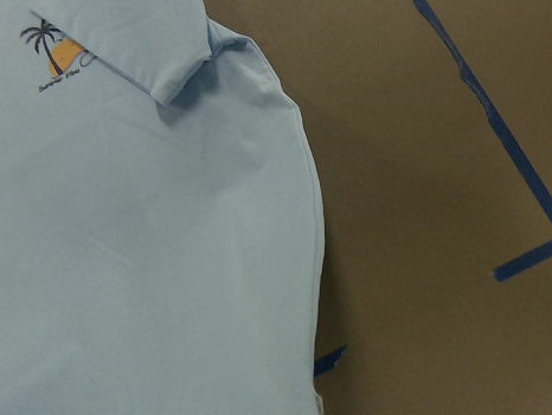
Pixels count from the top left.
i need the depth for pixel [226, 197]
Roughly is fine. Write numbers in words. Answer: Four hundred thirty-three millimetres
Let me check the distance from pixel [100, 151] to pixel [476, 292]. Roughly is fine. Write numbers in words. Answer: Three hundred sixteen millimetres
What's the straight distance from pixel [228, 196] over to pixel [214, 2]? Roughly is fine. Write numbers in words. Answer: One hundred seventy millimetres
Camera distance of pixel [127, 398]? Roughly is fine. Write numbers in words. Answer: Four hundred seventeen millimetres
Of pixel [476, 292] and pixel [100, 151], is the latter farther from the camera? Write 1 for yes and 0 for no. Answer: 1
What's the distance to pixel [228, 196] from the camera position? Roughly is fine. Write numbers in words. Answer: Four hundred thirty-three millimetres
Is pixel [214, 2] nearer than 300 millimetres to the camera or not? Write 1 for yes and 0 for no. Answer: 0
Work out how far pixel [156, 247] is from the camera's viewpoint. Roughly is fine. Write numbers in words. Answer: Four hundred thirty-four millimetres
